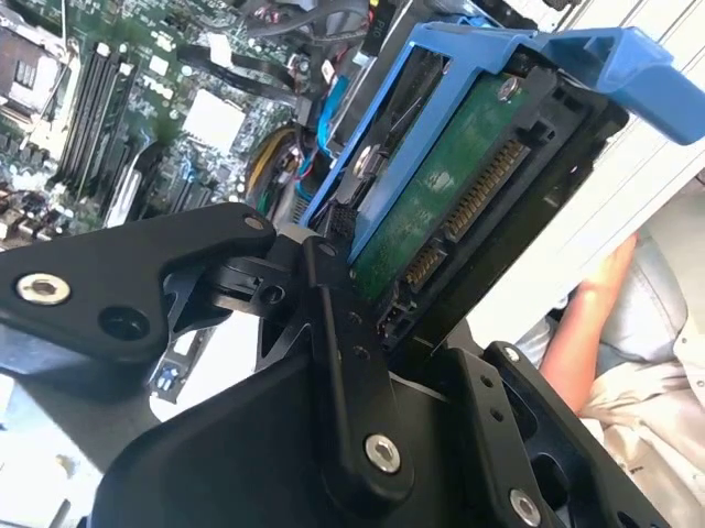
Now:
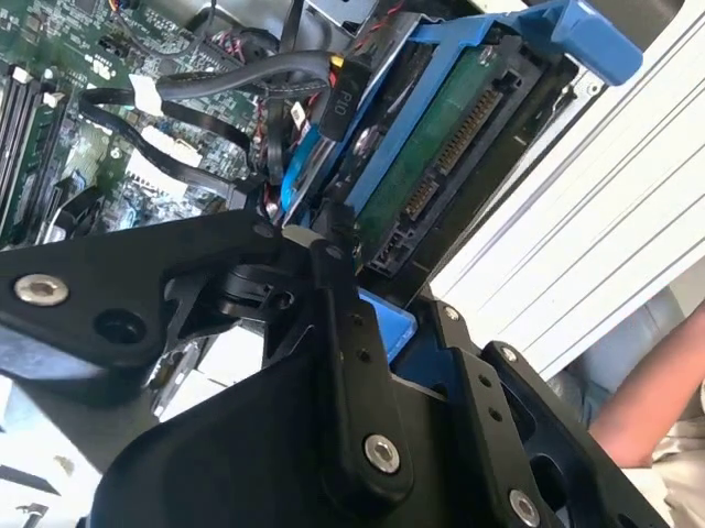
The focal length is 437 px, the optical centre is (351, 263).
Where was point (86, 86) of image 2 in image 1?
[151, 58]
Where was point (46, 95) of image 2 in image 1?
[123, 65]
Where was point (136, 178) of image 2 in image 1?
[190, 135]
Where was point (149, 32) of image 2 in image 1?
[203, 10]
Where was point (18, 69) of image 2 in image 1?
[101, 45]
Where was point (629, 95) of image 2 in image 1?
hidden
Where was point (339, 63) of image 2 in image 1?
[375, 3]
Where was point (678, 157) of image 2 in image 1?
hidden
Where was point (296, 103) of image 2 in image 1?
[326, 61]
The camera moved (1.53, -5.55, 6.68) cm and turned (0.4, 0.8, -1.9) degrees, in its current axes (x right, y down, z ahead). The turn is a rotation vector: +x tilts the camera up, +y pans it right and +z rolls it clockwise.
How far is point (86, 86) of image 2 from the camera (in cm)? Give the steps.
Same point in image 1: (151, 58)
Lens distortion: small
Corrected for the turn = (151, 58) rotated by (-0.4, -0.8, 1.9) degrees = (151, 54)
Parallax in x = 151 − 86 = 65 px
Pixels from centre = 151 − 351 = -200 px
Depth = (focal length × move right − pixels from centre × move ahead) ÷ parallax = (437 × 1.53 − (-200) × 6.68) ÷ 65 = (668.61 − (-1336)) ÷ 65 = 2004.61 ÷ 65 = 30.8 cm
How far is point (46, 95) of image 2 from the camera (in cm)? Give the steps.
Same point in image 1: (123, 65)
Lens distortion: small
Corrected for the turn = (123, 65) rotated by (-0.4, -0.8, 1.9) degrees = (123, 60)
Parallax in x = 123 − 46 = 77 px
Pixels from centre = 123 − 351 = -228 px
Depth = (focal length × move right − pixels from centre × move ahead) ÷ parallax = (437 × 1.53 − (-228) × 6.68) ÷ 77 = (668.61 − (-1523.04)) ÷ 77 = 2191.65 ÷ 77 = 28.5 cm
